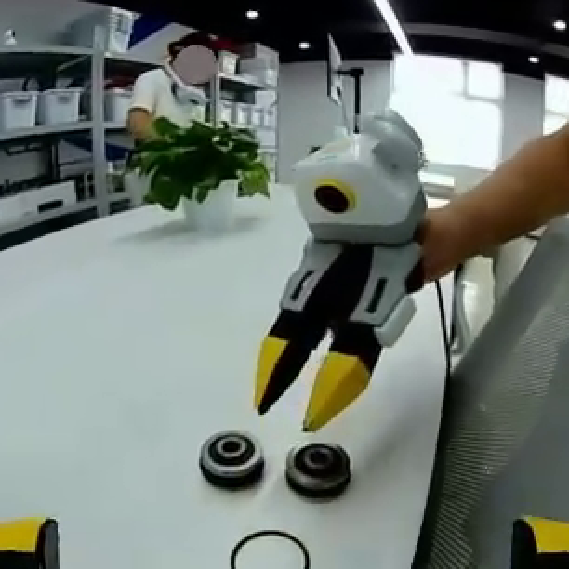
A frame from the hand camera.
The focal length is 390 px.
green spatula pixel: not found
camera depth of the tape measure at (x=308, y=262) (metres): tape measure not found
pixel of the wheels: (x=229, y=458)
